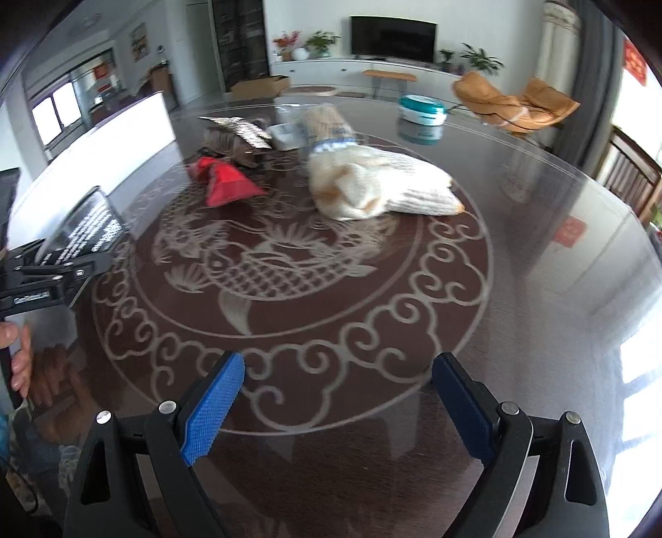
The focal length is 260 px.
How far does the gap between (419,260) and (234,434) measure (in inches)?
5.56

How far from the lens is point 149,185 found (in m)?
0.235

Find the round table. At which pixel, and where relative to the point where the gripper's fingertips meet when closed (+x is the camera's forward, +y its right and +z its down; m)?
(517, 265), offset (0.020, 0.130, -0.050)

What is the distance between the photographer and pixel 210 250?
0.162 metres

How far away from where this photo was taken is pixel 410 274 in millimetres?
147

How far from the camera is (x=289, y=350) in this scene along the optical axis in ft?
0.399

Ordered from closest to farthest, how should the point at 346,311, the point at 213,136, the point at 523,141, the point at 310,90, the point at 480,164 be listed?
1. the point at 346,311
2. the point at 213,136
3. the point at 480,164
4. the point at 523,141
5. the point at 310,90

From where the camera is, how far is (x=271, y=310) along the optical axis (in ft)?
0.443

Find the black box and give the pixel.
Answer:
(83, 232)

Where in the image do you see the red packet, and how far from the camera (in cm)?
(224, 182), 16.3 cm

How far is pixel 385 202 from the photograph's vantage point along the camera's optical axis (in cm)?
15.6

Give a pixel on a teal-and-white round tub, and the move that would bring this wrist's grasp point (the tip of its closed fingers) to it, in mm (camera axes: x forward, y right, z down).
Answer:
[422, 110], offset (149, 120, -277)

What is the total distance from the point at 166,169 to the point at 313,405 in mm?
331

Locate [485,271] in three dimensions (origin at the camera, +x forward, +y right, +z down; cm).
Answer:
(14.7, 9.8, -0.9)

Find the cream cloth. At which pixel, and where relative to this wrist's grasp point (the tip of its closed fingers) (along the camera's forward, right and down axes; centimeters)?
[372,186], offset (1.3, 2.1, -9.4)

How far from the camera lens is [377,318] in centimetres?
13.1

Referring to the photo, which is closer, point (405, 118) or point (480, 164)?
point (480, 164)

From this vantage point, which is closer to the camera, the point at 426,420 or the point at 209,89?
the point at 426,420

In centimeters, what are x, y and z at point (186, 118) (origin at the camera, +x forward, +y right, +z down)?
(41.2, -33.5, -37.3)

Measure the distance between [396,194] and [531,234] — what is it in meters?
0.132

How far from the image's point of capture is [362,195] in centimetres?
14.4

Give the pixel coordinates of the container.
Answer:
(120,141)

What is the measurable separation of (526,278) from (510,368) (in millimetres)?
71
